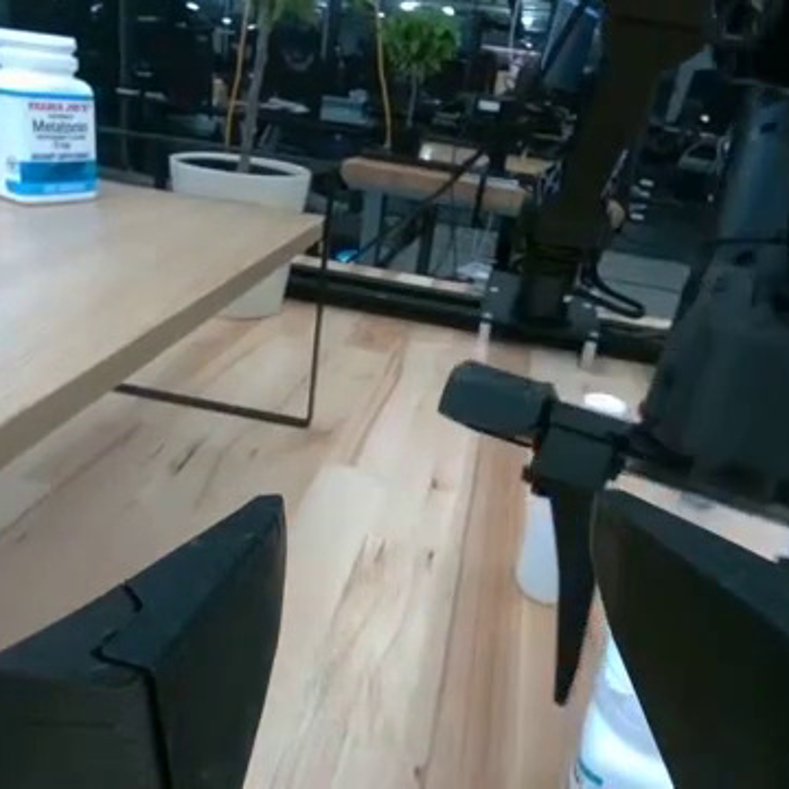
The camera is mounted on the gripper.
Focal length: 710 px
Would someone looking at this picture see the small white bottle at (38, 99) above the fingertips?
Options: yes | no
yes
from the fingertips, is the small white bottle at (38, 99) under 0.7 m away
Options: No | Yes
Yes
